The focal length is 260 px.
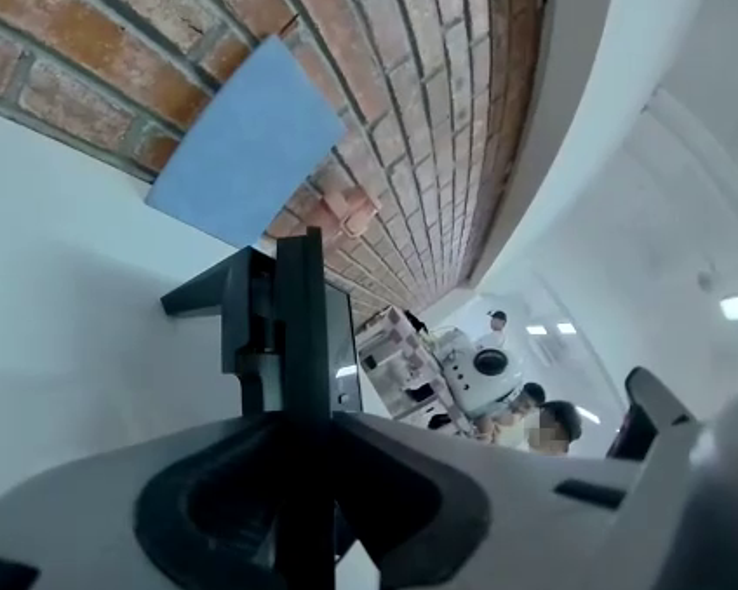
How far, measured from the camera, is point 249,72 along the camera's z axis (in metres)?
0.18

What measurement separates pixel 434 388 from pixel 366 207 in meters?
1.24

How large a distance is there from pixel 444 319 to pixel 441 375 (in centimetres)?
139.8

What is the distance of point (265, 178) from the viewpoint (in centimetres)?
27.1

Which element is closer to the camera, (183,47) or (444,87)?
(183,47)

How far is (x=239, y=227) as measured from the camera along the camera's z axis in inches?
11.33

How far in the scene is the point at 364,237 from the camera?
658 millimetres

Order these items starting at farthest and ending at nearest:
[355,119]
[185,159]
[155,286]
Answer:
[355,119] > [185,159] > [155,286]

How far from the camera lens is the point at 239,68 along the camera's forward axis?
0.569 feet

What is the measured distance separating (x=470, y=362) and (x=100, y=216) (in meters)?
1.57

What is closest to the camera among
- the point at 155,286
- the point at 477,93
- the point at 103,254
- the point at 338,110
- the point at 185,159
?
the point at 103,254

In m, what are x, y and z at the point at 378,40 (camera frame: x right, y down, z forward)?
(0.031, -0.309, 0.247)

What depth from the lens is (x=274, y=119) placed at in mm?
231

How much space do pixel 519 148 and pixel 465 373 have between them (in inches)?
42.34

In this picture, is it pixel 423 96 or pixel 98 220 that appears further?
pixel 423 96

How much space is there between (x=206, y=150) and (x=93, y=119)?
0.382ft

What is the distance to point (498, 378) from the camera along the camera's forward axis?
51.10 inches

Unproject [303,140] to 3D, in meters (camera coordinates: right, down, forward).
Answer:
(-0.070, -0.184, 0.272)

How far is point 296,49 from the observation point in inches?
7.98

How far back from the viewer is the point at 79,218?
0.12 meters

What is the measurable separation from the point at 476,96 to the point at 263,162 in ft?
1.50

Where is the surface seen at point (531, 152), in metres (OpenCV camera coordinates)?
(0.493, -0.399, 0.681)

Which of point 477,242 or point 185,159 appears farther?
point 477,242
